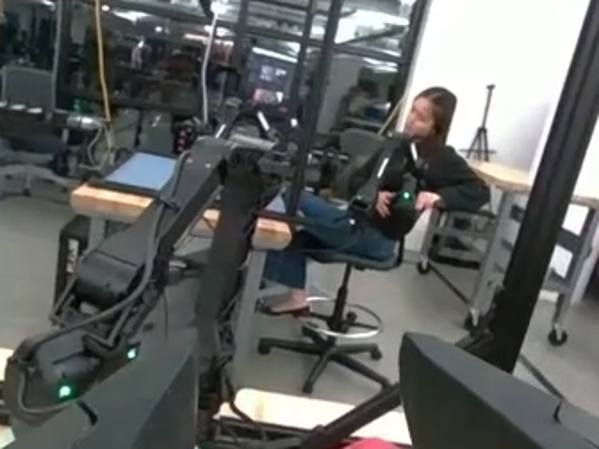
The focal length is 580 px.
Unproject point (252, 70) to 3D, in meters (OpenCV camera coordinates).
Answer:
(-0.389, -1.228, 4.668)

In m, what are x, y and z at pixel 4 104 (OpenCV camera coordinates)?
(-2.085, -0.852, 3.935)

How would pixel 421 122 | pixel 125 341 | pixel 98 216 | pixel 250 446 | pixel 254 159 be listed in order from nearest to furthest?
pixel 125 341 → pixel 254 159 → pixel 250 446 → pixel 98 216 → pixel 421 122

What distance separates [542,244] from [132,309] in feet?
1.544

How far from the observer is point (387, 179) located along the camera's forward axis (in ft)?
7.921

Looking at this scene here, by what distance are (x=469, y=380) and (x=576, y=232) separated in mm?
4182

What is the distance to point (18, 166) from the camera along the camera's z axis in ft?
14.307

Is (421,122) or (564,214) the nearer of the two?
(564,214)

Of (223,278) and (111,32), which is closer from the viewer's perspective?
(223,278)

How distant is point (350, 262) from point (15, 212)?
2.702m

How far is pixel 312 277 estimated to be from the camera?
3.277 meters

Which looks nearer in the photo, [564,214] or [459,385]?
[459,385]

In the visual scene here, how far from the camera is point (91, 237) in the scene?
6.552ft

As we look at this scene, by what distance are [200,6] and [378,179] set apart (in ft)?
9.525

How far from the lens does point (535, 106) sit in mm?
4578

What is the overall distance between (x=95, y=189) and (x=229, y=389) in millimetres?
1445

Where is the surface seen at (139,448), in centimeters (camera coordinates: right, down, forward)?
(-1.9, 2.6, 6.4)

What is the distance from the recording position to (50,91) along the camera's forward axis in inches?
160.05

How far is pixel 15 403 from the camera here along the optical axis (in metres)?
0.464

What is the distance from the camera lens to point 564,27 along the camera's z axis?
4.450 m

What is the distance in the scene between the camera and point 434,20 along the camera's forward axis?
4.868 meters

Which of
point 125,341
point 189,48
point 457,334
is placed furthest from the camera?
point 189,48

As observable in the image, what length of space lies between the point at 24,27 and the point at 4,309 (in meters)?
2.491
